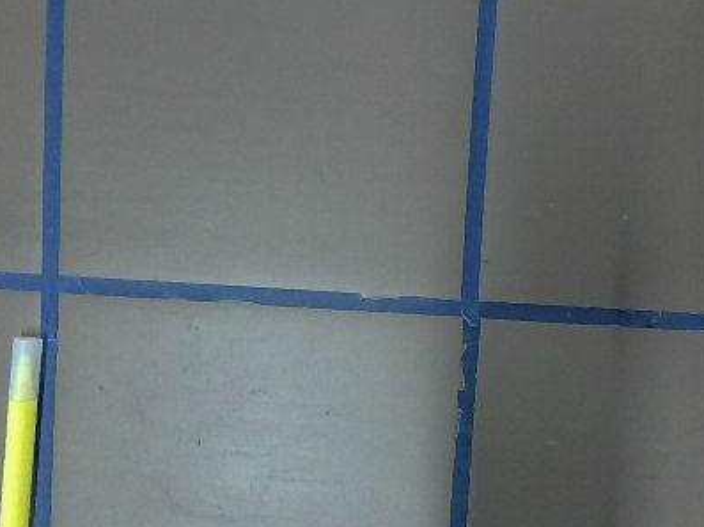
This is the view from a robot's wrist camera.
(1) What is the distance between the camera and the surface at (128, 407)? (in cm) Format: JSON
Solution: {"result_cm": 48.1}
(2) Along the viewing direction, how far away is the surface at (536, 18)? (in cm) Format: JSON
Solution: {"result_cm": 45.0}
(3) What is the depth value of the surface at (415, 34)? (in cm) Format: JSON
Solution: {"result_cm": 45.7}
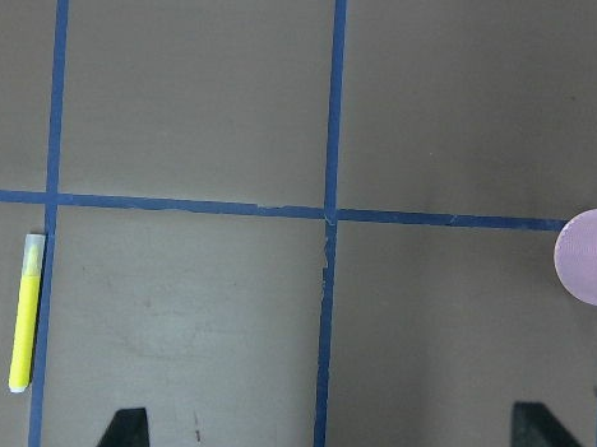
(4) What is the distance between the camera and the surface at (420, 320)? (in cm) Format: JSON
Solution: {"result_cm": 50.8}
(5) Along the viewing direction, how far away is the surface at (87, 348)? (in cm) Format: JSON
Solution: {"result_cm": 49.8}
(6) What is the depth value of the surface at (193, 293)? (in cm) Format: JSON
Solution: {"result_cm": 50.2}
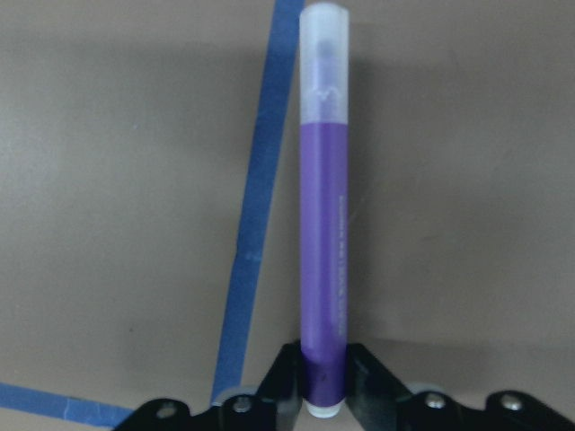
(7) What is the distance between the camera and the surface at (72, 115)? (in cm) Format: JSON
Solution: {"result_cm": 15.3}
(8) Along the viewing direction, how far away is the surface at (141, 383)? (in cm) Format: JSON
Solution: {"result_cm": 16.4}
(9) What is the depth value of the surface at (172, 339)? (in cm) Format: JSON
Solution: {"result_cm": 16.2}
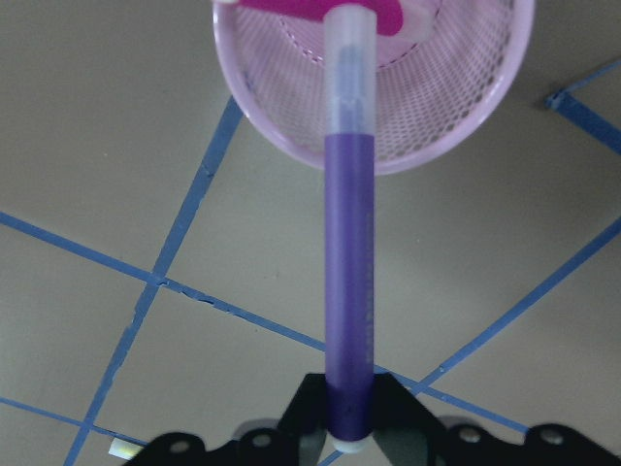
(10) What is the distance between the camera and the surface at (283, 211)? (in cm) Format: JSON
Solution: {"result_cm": 28.5}
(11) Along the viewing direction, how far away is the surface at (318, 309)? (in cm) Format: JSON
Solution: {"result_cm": 33.8}
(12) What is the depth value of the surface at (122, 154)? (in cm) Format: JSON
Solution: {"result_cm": 26.6}
